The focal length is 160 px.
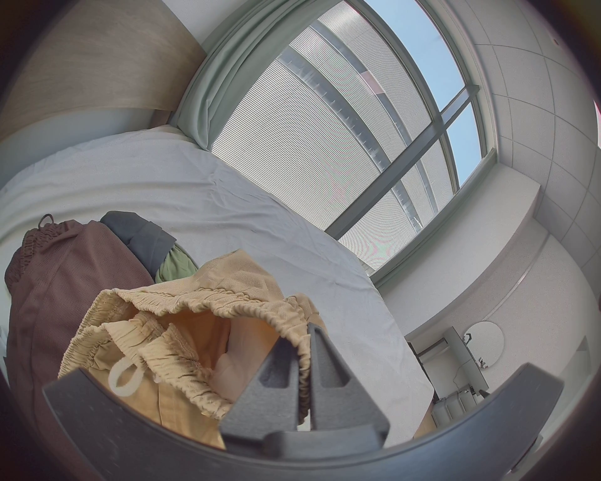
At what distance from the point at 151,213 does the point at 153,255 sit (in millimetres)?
157

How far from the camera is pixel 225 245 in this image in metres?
0.435

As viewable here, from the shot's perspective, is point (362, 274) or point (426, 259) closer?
point (362, 274)

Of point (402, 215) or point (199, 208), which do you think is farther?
point (402, 215)

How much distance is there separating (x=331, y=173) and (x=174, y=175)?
1.148 metres

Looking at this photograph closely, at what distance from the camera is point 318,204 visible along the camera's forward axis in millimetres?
1451

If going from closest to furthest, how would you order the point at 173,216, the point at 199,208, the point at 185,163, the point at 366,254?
the point at 173,216
the point at 199,208
the point at 185,163
the point at 366,254

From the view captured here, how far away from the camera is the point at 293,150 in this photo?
1100 millimetres

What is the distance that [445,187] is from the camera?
1.594 m

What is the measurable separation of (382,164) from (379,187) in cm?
22.6

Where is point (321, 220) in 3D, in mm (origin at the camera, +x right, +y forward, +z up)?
(208, 1576, 196)

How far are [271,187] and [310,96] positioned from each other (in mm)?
732

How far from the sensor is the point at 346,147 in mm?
1180

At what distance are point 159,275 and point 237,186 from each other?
69.4 cm

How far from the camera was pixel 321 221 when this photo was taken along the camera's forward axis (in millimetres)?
1581

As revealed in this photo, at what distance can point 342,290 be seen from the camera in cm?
79.6

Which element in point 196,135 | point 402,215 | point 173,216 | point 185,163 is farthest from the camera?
point 402,215

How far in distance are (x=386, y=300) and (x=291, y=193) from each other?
1.784 m

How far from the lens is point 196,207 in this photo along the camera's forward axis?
0.446m

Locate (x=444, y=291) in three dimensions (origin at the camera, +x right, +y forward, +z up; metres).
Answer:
(1.676, 1.446, -0.583)

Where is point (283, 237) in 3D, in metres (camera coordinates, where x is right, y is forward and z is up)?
(-0.079, 0.755, 0.016)

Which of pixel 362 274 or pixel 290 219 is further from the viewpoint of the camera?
pixel 362 274

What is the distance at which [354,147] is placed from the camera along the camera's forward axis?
3.910ft
